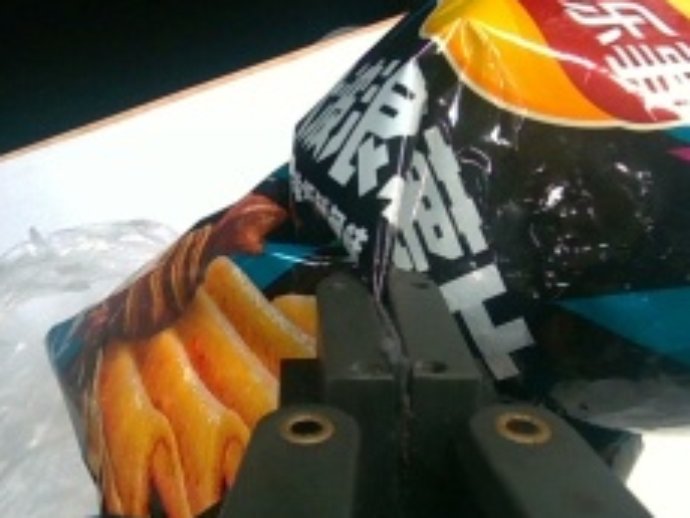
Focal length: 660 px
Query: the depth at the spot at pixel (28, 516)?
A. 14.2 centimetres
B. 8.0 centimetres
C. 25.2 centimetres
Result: C
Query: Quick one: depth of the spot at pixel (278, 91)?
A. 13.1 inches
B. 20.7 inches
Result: B
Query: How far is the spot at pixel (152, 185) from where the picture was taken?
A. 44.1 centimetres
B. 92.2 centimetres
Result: A
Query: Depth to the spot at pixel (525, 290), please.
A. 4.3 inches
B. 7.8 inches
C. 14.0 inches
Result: A
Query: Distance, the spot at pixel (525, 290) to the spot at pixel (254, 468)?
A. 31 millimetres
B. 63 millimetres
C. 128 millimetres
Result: B
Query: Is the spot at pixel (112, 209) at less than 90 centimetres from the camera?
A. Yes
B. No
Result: A
